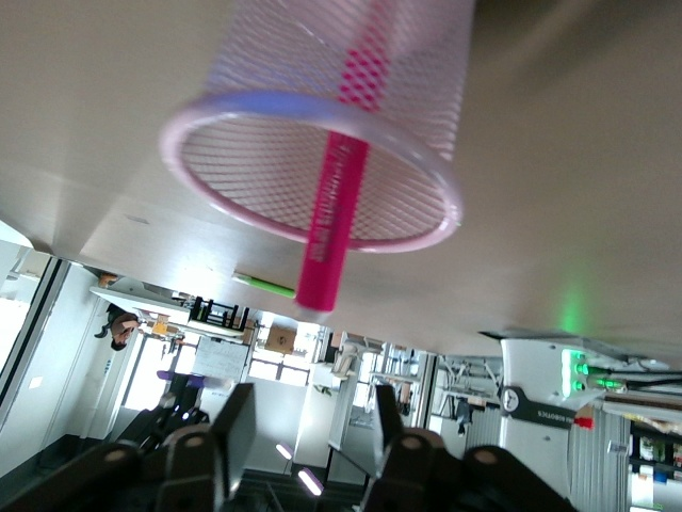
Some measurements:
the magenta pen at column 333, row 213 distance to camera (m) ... 0.131
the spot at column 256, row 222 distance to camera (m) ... 0.171
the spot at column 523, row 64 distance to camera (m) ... 0.164
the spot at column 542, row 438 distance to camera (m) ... 0.686
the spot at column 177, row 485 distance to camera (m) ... 0.092
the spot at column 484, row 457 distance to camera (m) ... 0.106
